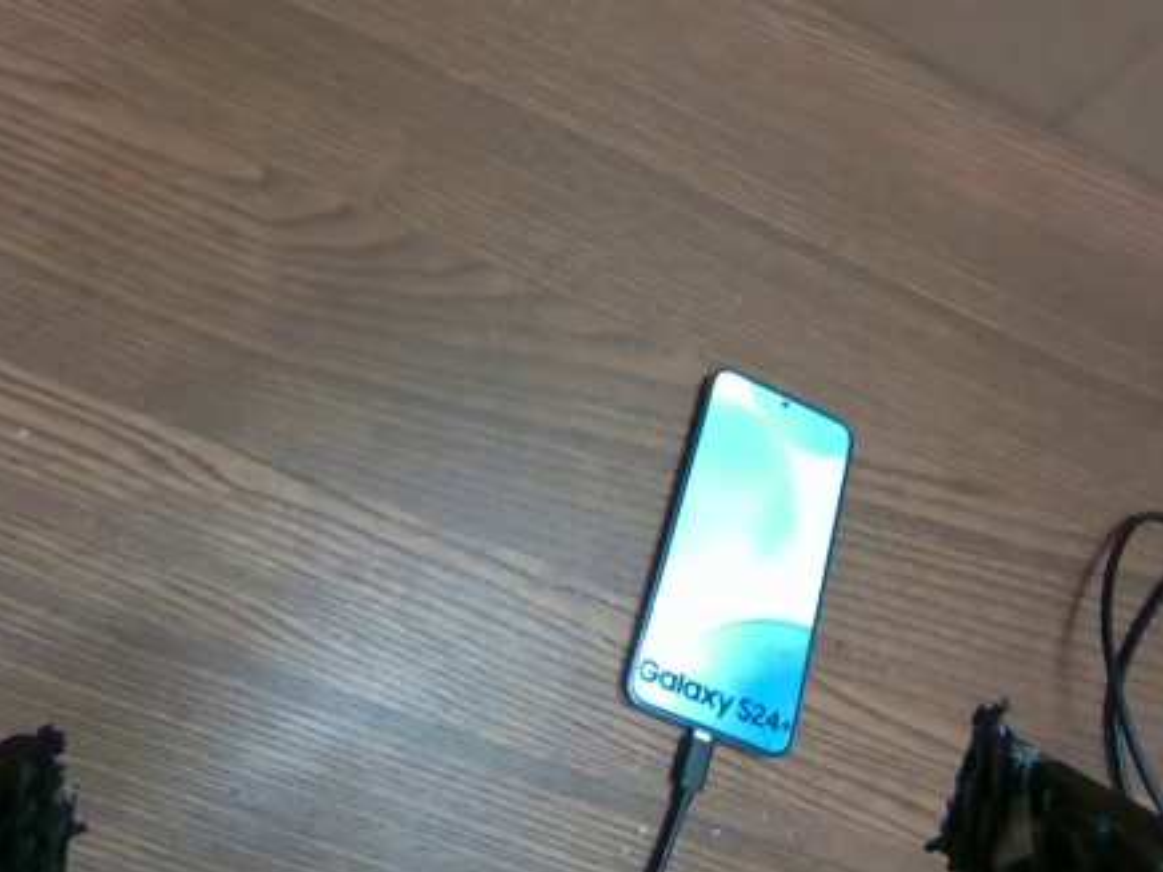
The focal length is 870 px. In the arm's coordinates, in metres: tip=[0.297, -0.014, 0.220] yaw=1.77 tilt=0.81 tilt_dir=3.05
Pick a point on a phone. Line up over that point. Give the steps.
Phone: at (718, 668)
Where the gripper would land: (293, 769)
Gap right in the image: about 0.165 m
Gap up in the image: about 0.040 m
Image right, in the arm's axes = (cos(yaw), sin(yaw)) = (cos(1.77), sin(1.77)) = (-0.198, 0.980)
Image up, in the arm's axes = (-sin(yaw), cos(yaw)) = (-0.980, -0.198)
Move = gap right * image right + gap up * image up = 0.165 * (-0.198, 0.980) + 0.040 * (-0.980, -0.198) = (-0.072, 0.154) m
New position = tip + move = (0.297, -0.014) + (-0.072, 0.154) = (0.225, 0.140) m
Length of the move = sqrt((-0.072)^2 + 0.154^2) = 0.170 m
Lined up before the move (within 0.02 m)? 0.170 >= 0.02, so no
